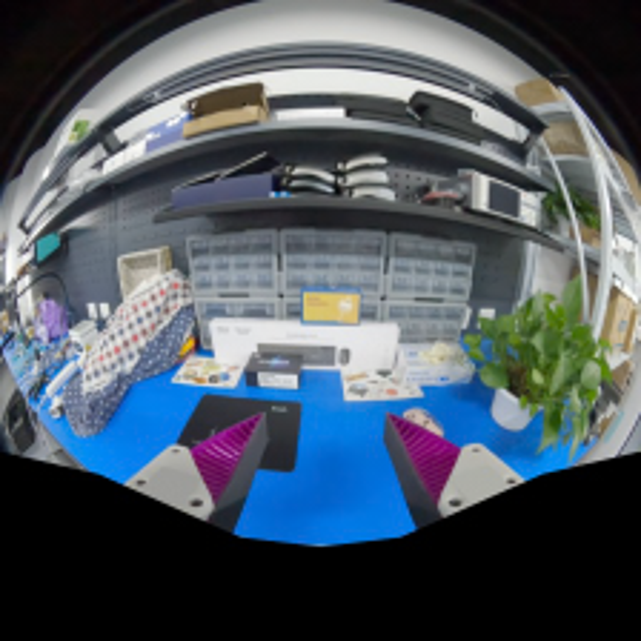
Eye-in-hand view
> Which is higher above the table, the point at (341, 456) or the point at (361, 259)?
The point at (361, 259)
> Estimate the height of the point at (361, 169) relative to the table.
0.559m
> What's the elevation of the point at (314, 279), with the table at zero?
0.254m
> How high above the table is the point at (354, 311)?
0.184m
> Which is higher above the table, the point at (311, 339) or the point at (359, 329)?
The point at (359, 329)
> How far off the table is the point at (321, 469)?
0.000m
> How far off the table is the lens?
0.413m
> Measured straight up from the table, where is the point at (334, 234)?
0.379m
